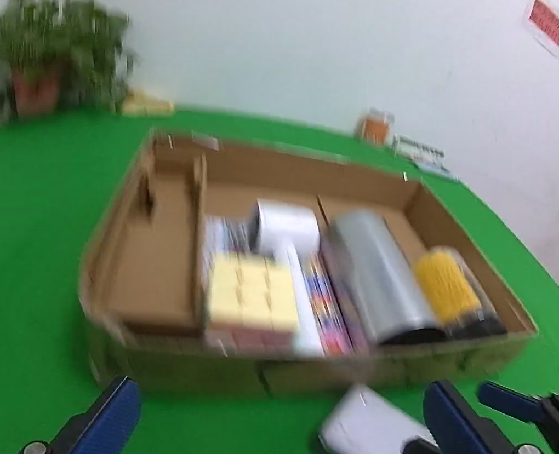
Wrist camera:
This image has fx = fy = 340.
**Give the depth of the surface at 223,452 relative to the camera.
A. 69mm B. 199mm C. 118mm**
B

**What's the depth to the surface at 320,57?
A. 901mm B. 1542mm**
A

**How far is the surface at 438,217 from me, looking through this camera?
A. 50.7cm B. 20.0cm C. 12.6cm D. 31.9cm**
A

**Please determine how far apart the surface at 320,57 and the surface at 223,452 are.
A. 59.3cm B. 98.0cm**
B

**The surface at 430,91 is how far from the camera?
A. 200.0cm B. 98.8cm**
B

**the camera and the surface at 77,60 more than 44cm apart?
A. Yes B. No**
A

